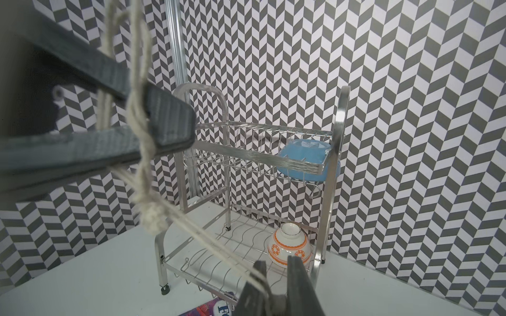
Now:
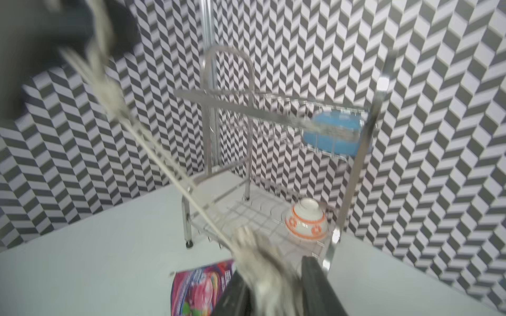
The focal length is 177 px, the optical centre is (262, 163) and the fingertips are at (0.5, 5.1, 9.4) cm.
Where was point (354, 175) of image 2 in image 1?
[327, 197]
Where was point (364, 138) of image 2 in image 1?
[331, 164]
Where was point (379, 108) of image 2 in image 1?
[340, 135]
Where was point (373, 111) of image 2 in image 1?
[335, 139]
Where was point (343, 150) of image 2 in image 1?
[313, 178]
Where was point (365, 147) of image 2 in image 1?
[333, 172]
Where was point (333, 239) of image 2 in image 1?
[315, 262]
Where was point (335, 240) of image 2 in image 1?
[316, 264]
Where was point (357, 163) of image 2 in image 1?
[328, 186]
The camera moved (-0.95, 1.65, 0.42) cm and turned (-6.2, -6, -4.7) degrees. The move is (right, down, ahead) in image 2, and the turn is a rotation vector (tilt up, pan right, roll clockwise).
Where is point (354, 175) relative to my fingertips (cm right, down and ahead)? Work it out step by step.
In image 1: (327, 197)
Lens distortion: small, but non-square pixels can throw off triangulation
Depth ≈ 25.9 cm
Right of the camera ≈ 13.5 cm
Down from the camera ≈ 1.6 cm
Offset = (right, down, depth) - fingertips = (13.5, 1.6, 25.9) - (0.5, 5.1, 9.4) = (13.0, -3.5, 16.5) cm
Between the fingers? no
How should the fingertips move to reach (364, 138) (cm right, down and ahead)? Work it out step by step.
In image 1: (331, 164)
Lens distortion: small
Without the rotation = (331, 164) rotated by (6.2, 6, 4.7) degrees = (354, 151)
Shift in y = 151 - 138 = 13 px
Pixels from centre = 151 - 163 = -12 px
Depth = (focal length * move down - pixels from centre * move ahead) / shift = (177 * 1.65 - (-12) * 0.42) / 13 = (292.05 - (-5.04)) / 13 = 297.09 / 13 = 22.9 cm
Right of the camera = (x - centre x) * depth / focal length = (364 - 262) * 22.9 / 177 = 13.2 cm
Down from the camera = (y - centre y) * depth / focal length = (138 - 163) * 22.9 / 177 = -3.2 cm
Offset = (right, down, depth) - fingertips = (13.2, -3.2, 22.9) - (0.5, 5.1, 9.4) = (12.7, -8.3, 13.5) cm
Between the fingers? no
